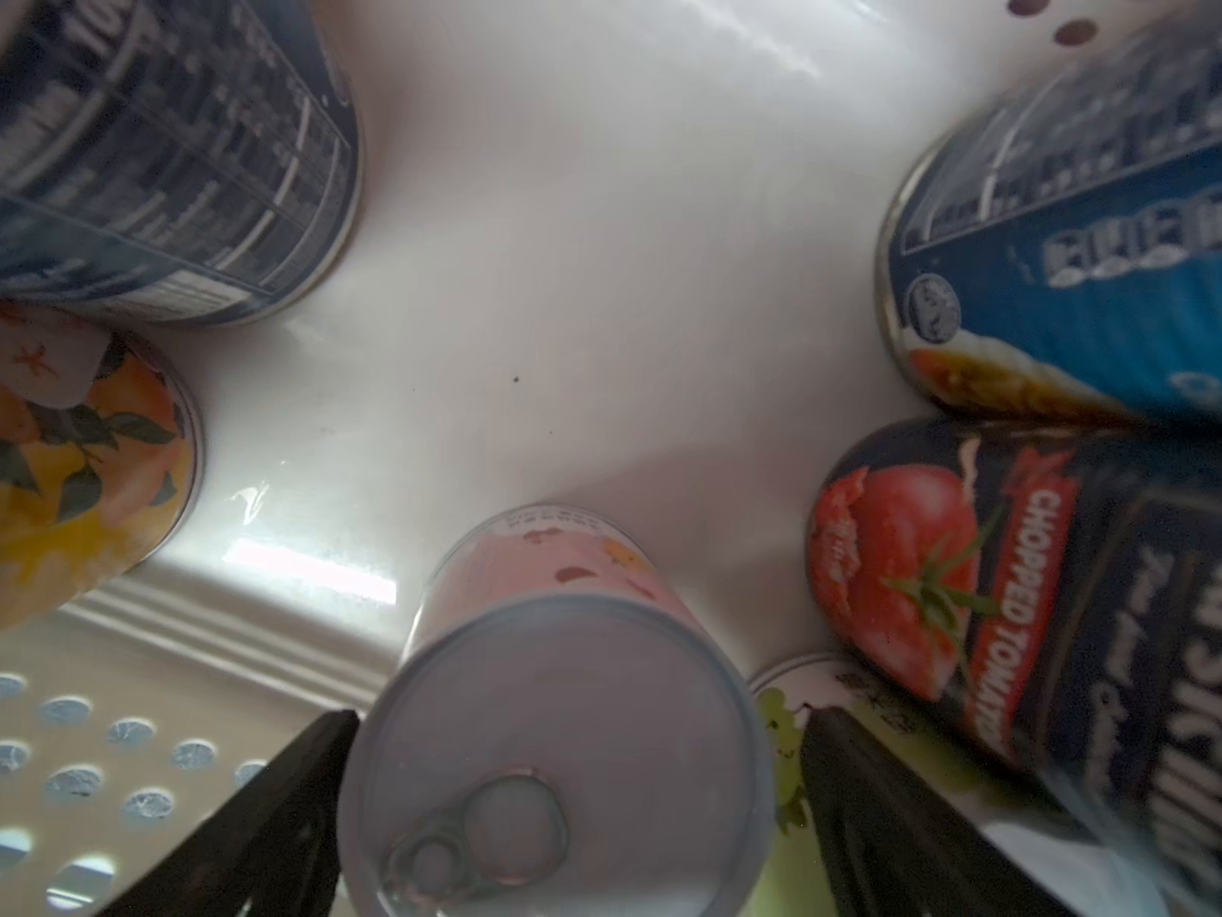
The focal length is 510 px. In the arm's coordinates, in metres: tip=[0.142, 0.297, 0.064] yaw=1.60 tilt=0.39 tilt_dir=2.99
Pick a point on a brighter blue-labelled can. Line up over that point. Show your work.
Brighter blue-labelled can: at (1120, 260)
Going straight down, the gripper lands at: (563, 619)
Offset right in the image: about 0.094 m
Offset up in the image: about 0.082 m
Image right, in the arm's axes = (cos(yaw), sin(yaw)) = (cos(1.60), sin(1.60)) = (-0.029, 1.000)
Image up, in the arm's axes = (-sin(yaw), cos(yaw)) = (-1.000, -0.029)
Move = offset right * image right + offset up * image up = 0.094 * (-0.029, 1.000) + 0.082 * (-1.000, -0.029) = (-0.085, 0.092) m
Target = tip + move = (0.142, 0.297) + (-0.085, 0.092) = (0.057, 0.389) m
Length of the move = sqrt((-0.085)^2 + 0.092^2) = 0.125 m
Lined up before moving (within 0.02 m)? 0.125 >= 0.02, so no
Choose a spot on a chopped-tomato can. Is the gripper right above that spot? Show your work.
Chopped-tomato can: at (1000, 603)
Going straight down, the gripper lands at: (563, 619)
Offset right in the image: about 0.078 m
Offset up in the image: about 0.025 m
Image right, in the arm's axes = (cos(yaw), sin(yaw)) = (cos(1.60), sin(1.60)) = (-0.029, 1.000)
Image up, in the arm's axes = (-sin(yaw), cos(yaw)) = (-1.000, -0.029)
Move = offset right * image right + offset up * image up = 0.078 * (-0.029, 1.000) + 0.025 * (-1.000, -0.029) = (-0.027, 0.077) m
Target = tip + move = (0.142, 0.297) + (-0.027, 0.077) = (0.115, 0.374) m
Length of the move = sqrt((-0.027)^2 + 0.077^2) = 0.082 m
Lined up (within 0.02 m)? 0.082 >= 0.02, so no
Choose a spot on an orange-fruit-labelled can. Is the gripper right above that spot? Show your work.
Orange-fruit-labelled can: at (50, 494)
Going straight down, the gripper lands at: (563, 619)
Offset right in the image: about -0.096 m
Offset up in the image: about 0.043 m
Image right, in the arm's axes = (cos(yaw), sin(yaw)) = (cos(1.60), sin(1.60)) = (-0.029, 1.000)
Image up, in the arm's axes = (-sin(yaw), cos(yaw)) = (-1.000, -0.029)
Move = offset right * image right + offset up * image up = -0.096 * (-0.029, 1.000) + 0.043 * (-1.000, -0.029) = (-0.040, -0.097) m
Target = tip + move = (0.142, 0.297) + (-0.040, -0.097) = (0.102, 0.200) m
Length of the move = sqrt((-0.040)^2 + (-0.097)^2) = 0.105 m
Lined up (within 0.02 m)? 0.105 >= 0.02, so no
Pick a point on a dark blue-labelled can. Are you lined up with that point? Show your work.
Dark blue-labelled can: at (88, 144)
Going straight down, the gripper lands at: (563, 619)
Offset right in the image: about -0.061 m
Offset up in the image: about 0.087 m
Image right, in the arm's axes = (cos(yaw), sin(yaw)) = (cos(1.60), sin(1.60)) = (-0.029, 1.000)
Image up, in the arm's axes = (-sin(yaw), cos(yaw)) = (-1.000, -0.029)
Move = offset right * image right + offset up * image up = -0.061 * (-0.029, 1.000) + 0.087 * (-1.000, -0.029) = (-0.085, -0.064) m
Target = tip + move = (0.142, 0.297) + (-0.085, -0.064) = (0.057, 0.233) m
Length of the move = sqrt((-0.085)^2 + (-0.064)^2) = 0.106 m
Lined up (within 0.02 m)? 0.106 >= 0.02, so no
